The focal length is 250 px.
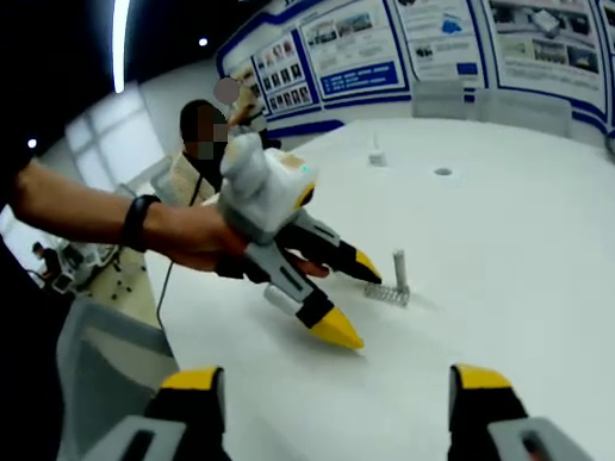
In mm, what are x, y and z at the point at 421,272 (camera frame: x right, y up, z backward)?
(138, -50, -279)

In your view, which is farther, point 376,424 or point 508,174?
point 508,174

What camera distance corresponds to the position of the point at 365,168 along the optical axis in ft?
1.995

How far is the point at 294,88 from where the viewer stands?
9.719ft

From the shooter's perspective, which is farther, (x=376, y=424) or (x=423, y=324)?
(x=423, y=324)

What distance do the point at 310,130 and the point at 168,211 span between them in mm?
3340

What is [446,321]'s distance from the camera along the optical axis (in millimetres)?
212

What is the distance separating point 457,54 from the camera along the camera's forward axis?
4.516 ft

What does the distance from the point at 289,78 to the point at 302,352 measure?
345.7 centimetres

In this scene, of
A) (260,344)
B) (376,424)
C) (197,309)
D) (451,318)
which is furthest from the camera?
(197,309)

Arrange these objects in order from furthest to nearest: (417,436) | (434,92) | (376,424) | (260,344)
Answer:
1. (434,92)
2. (260,344)
3. (376,424)
4. (417,436)

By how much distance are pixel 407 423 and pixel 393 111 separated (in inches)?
102.09

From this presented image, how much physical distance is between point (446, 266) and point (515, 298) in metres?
0.098

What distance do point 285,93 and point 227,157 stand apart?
11.567ft

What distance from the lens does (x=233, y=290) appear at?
372 millimetres

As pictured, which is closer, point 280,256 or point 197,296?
point 280,256

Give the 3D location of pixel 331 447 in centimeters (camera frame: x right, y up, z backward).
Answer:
(1.4, -17.8, -14.9)

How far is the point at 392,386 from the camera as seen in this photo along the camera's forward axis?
17.9 centimetres

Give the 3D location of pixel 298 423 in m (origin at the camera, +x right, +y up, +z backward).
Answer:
(-0.014, -0.171, -0.176)

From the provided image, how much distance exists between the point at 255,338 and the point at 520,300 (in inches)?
12.21

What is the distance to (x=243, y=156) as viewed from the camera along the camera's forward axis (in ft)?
0.560

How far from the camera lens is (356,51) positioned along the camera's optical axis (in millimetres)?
2038

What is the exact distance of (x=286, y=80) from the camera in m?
2.969
